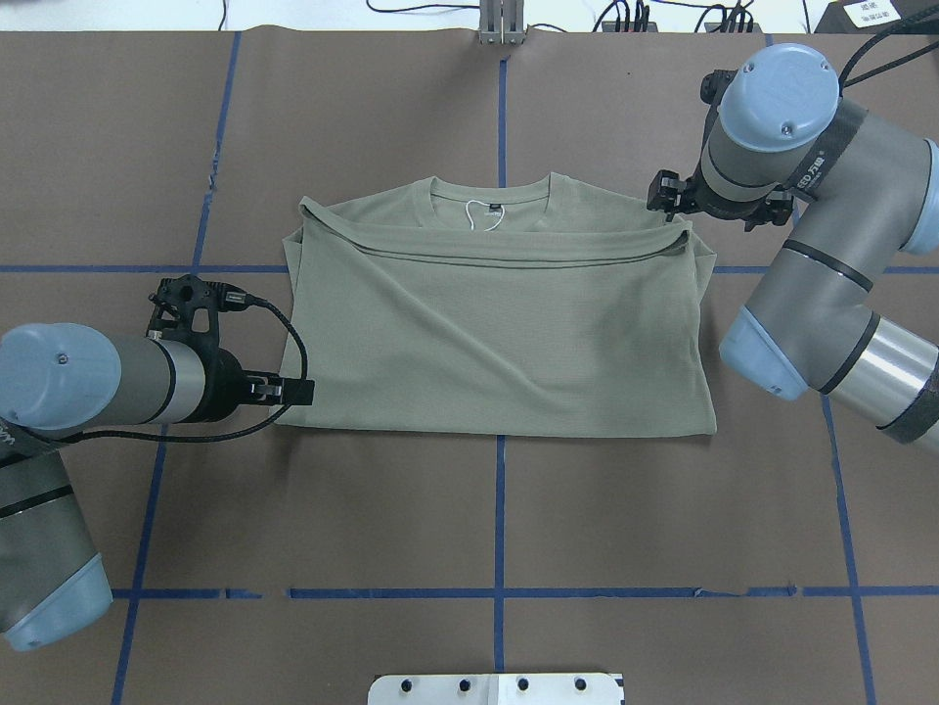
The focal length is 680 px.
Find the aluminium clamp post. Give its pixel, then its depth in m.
(501, 21), 0.990 m
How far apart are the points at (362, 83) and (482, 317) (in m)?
0.421
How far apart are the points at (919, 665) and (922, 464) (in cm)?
22.3
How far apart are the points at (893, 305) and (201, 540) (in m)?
0.896
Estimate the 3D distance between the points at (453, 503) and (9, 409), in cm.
44.0
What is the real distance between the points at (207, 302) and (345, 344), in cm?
22.3
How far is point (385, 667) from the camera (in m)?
0.728
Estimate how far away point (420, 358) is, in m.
0.833
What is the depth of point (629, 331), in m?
0.848
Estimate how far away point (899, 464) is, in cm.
81.7
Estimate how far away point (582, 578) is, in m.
0.765
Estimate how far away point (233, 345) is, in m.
0.857
